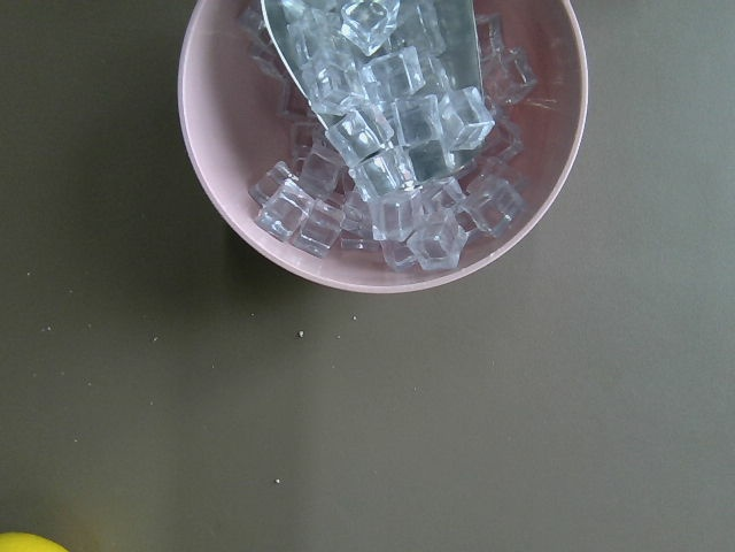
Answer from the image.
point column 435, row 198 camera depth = 28.1 centimeters
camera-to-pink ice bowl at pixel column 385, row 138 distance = 26.7 centimeters
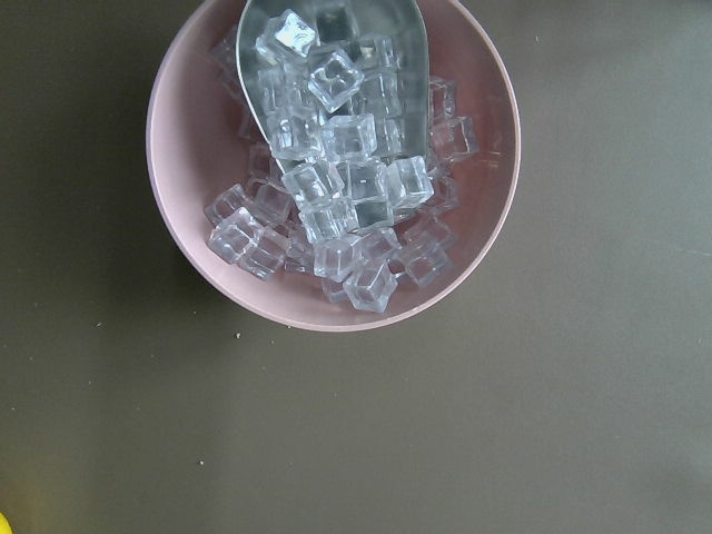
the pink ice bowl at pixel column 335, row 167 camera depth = 27.8 centimeters
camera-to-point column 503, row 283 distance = 38.6 centimeters
